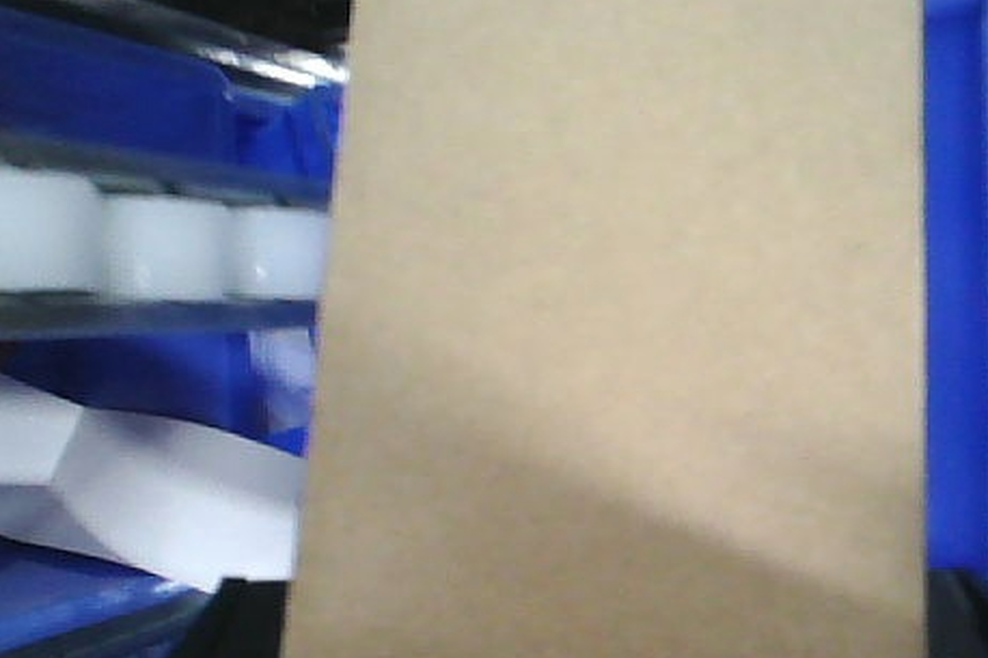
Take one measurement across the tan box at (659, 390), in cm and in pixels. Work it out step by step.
Real size ≈ 5.1 cm
Endpoints: (320, 390), (924, 390)
Apparent size = 924 - 320 = 604 px
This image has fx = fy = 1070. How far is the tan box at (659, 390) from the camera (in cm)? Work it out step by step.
Distance from the camera = focal length × real size / apparent size = 1070 × 5.1 / 604 = 9.0 cm
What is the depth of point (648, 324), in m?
0.088
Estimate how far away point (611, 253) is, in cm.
8.9
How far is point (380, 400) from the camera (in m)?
0.090
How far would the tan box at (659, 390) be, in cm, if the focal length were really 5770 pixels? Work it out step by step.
Distance from the camera = focal length × real size / apparent size = 5770 × 5.1 / 604 = 48.7 cm
